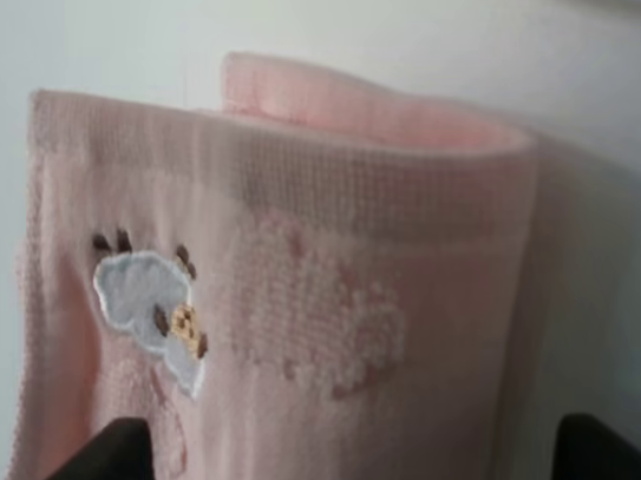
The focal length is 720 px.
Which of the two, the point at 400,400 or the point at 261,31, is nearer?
the point at 400,400

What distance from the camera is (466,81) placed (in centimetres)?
13.5

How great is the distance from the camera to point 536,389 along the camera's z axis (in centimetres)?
12.8

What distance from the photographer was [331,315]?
0.351 feet

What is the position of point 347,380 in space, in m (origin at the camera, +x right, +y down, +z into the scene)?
(0.004, 0.021, 0.107)

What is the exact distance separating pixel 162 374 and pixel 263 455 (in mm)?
46

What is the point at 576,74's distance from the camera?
0.389 ft

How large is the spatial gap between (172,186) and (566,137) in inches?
2.90

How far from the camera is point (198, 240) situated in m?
0.135

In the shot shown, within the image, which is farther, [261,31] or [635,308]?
[261,31]

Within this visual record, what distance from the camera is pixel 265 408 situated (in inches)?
4.71

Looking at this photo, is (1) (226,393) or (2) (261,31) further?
(2) (261,31)

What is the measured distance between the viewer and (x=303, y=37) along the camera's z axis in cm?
17.0

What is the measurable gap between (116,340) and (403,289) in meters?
0.086

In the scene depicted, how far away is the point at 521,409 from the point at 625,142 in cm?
5.1

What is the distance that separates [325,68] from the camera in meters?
0.165

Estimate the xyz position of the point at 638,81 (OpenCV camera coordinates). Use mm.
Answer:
(49, -24, 111)

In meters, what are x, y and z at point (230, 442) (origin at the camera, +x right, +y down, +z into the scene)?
(-0.016, 0.037, 0.130)

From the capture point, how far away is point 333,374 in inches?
4.25
